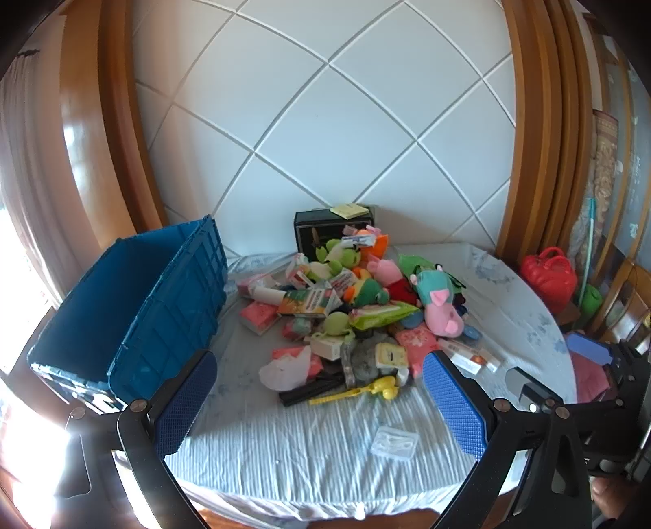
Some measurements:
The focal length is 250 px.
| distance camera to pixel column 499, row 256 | 0.950 m. |
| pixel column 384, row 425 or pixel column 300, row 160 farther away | Pixel column 300, row 160. |
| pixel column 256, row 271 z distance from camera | 0.966 m. |
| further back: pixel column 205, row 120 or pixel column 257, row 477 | Pixel column 205, row 120. |
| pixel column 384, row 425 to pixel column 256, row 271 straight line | 0.723 m. |
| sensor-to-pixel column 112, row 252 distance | 0.632 m. |
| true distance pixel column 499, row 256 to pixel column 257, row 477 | 1.221 m. |
